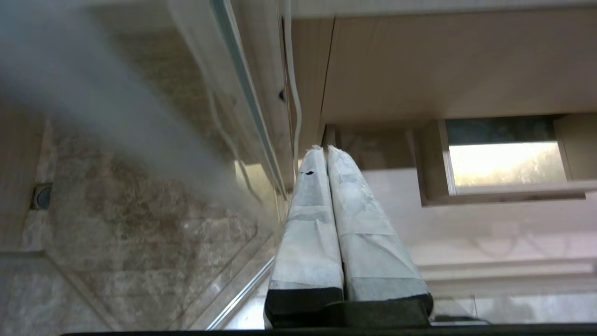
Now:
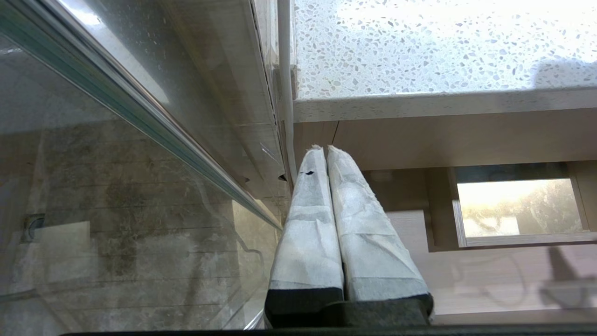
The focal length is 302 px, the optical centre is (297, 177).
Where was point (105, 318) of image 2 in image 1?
[110, 280]
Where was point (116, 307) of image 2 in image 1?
[121, 269]
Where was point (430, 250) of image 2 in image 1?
[423, 205]
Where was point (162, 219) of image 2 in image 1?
[165, 186]
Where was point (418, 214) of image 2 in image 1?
[411, 172]
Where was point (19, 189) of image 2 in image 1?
[28, 158]
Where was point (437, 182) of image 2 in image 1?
[429, 138]
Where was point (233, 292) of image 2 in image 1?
[234, 256]
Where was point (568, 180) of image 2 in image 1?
[556, 145]
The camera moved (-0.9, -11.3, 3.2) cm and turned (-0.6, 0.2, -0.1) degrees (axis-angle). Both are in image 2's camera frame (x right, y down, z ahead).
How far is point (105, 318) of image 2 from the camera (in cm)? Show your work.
Same point in image 1: (110, 280)
Lens distortion: small
Without the rotation = (110, 280) rotated by (0.6, -0.2, 0.1) degrees = (109, 276)
Shift in y = 276 - 318 = -42 px
Pixels from centre = 276 - 177 = 99 px
Depth = (focal length * move down - pixels from centre * move ahead) / shift = (302 * (-11.3) - 99 * 3.2) / (-42) = (-3412.6 - 316.8) / (-42) = -3729.4 / (-42) = 88.8 cm
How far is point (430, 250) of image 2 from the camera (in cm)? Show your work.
Same point in image 1: (423, 205)
Lens distortion: small
Without the rotation = (423, 205) rotated by (0.6, -0.2, 0.1) degrees = (422, 202)
Shift in y = 202 - 250 = -48 px
Pixels from centre = 202 - 177 = 25 px
Depth = (focal length * move down - pixels from centre * move ahead) / shift = (302 * (-11.3) - 25 * 3.2) / (-48) = (-3412.6 - 80) / (-48) = -3492.6 / (-48) = 72.8 cm
